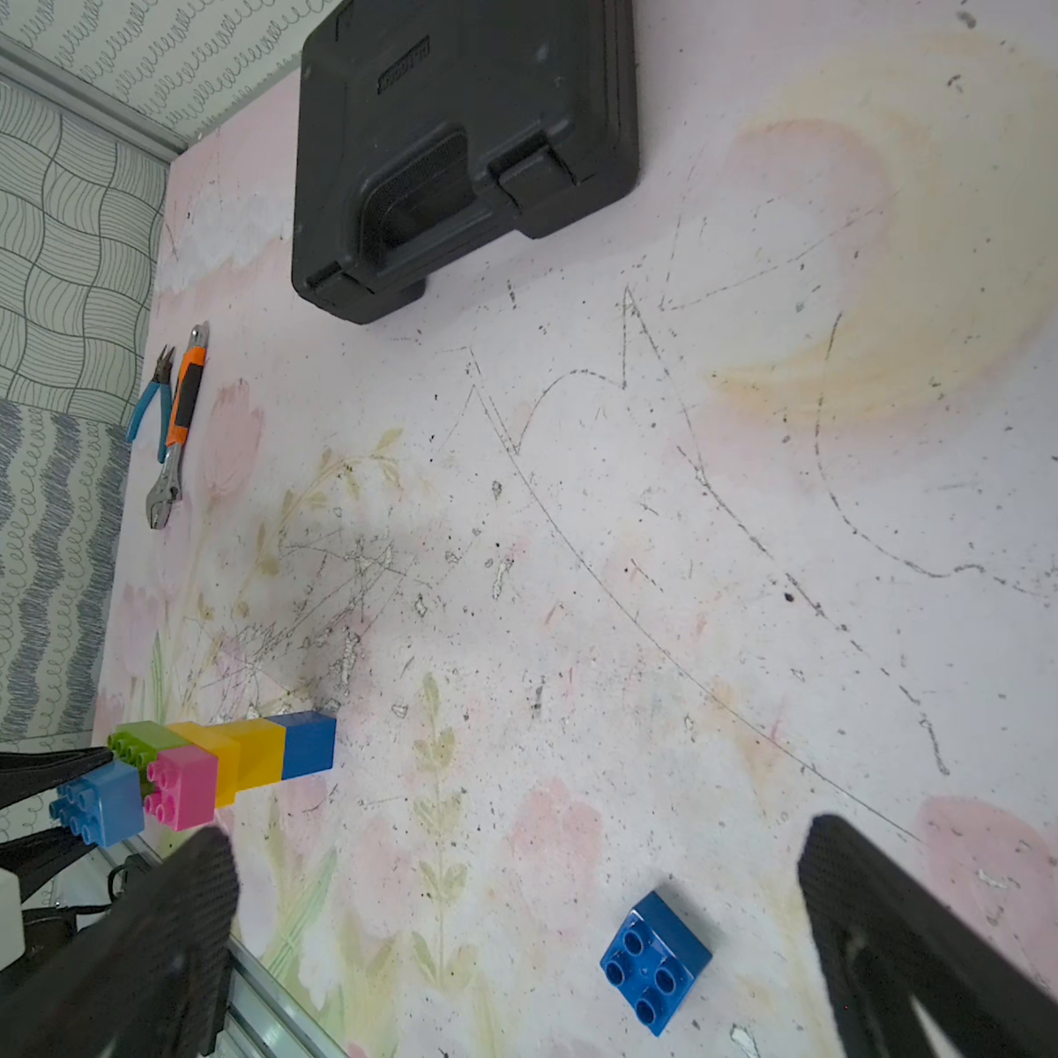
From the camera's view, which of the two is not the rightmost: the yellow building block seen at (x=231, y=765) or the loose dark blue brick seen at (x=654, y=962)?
the yellow building block
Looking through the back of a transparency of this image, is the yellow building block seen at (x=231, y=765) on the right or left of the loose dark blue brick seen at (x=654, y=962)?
right
